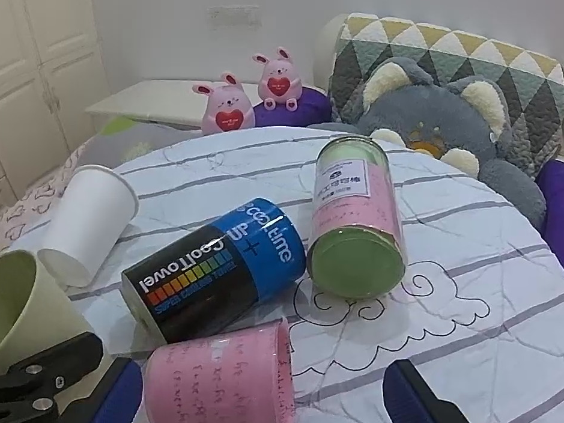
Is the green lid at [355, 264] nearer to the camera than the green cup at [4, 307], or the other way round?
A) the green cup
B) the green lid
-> A
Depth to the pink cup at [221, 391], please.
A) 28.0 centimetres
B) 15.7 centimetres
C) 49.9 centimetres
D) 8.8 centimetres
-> B
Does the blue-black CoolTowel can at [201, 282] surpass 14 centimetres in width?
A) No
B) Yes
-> A
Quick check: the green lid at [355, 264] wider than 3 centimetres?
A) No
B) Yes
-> B
